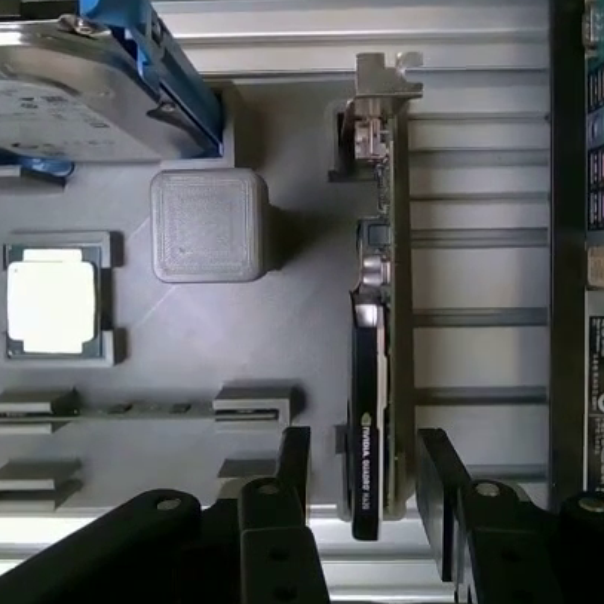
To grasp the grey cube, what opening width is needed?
2.9 centimeters
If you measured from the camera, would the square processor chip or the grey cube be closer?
the grey cube
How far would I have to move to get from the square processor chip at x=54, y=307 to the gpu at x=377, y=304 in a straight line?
15.8 centimeters
